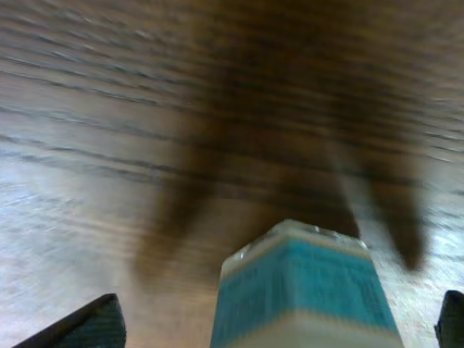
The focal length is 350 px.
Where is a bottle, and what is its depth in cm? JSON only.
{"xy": [306, 328], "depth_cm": 6.2}
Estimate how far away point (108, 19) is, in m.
0.069
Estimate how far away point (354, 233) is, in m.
0.096
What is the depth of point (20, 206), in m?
0.089
